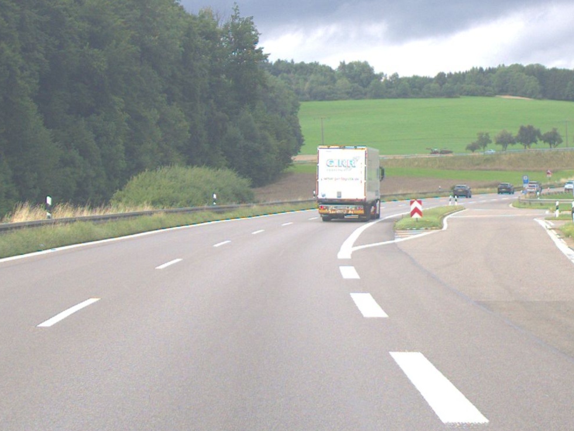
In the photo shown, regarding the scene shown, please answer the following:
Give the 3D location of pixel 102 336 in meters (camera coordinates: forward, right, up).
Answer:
(20.83, -1.92, -1.25)

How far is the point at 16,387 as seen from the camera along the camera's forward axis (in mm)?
15386

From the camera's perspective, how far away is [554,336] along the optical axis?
70.6ft

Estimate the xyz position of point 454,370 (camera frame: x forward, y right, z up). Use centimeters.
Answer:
(1723, 143, -132)

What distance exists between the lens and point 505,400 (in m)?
14.8

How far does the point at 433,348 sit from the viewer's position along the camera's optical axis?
1960cm

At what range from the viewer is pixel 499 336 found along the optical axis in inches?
849

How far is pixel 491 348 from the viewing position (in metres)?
19.8

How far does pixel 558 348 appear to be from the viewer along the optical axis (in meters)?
19.6

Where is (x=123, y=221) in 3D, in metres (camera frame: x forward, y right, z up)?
(67.99, -5.54, -0.20)

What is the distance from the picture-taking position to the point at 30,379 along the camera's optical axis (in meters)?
16.0

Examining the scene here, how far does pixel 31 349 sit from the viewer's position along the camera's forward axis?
62.1 ft
